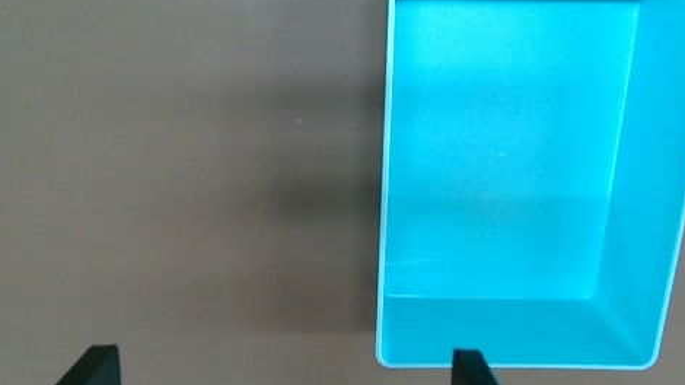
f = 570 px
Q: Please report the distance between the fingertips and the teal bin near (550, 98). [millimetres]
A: 428 mm, roughly.
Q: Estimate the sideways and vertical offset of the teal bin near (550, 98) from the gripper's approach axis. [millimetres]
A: Move 218 mm to the right and 73 mm up.
